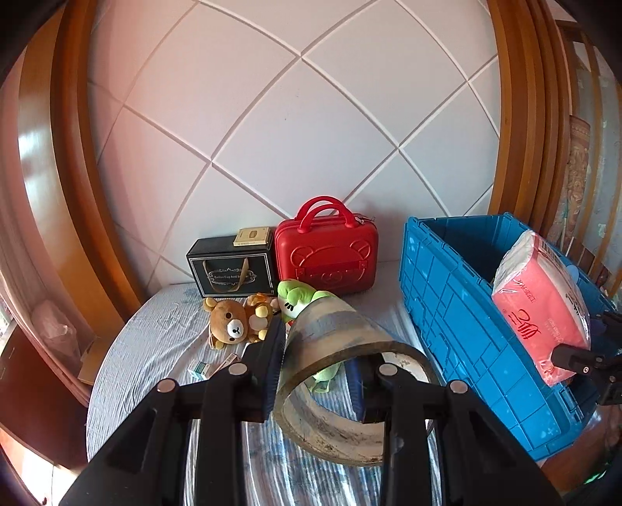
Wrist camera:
Measured from the camera, the spot at pixel x=384, y=279 is 0.821 meters away.
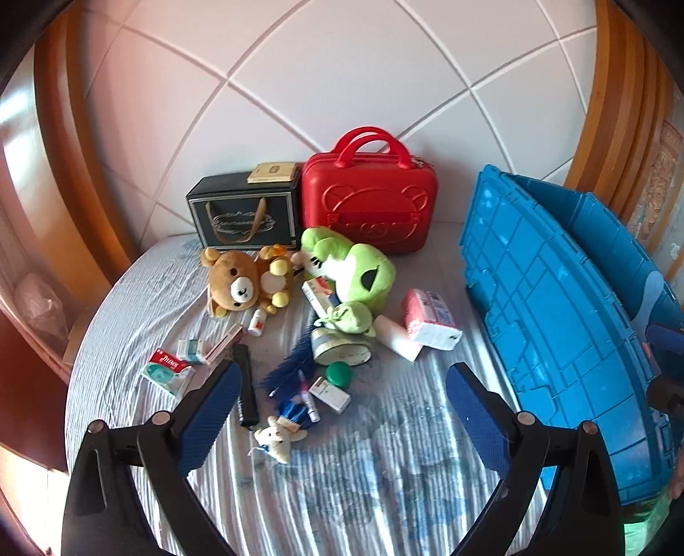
Measured from the camera, the spot at pixel x=315, y=235 is 0.481 meters away.
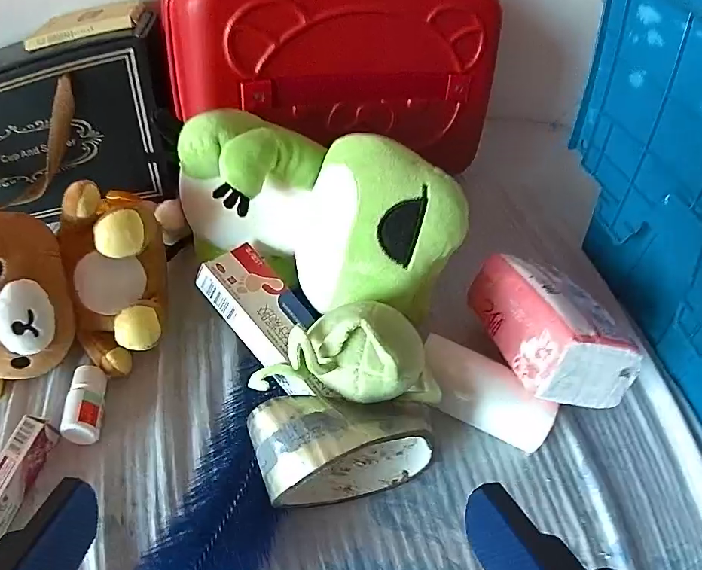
Measured from the camera, the spot at pixel x=350, y=466 is 0.272 meters away.
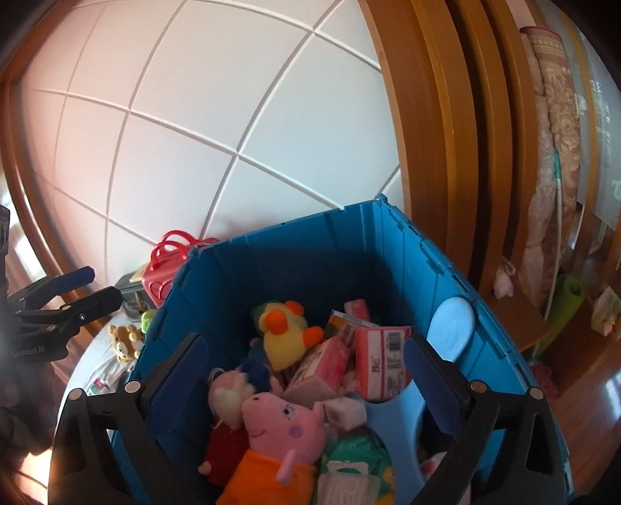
Measured from the camera, the spot at pixel x=110, y=239 is 0.736 meters away.
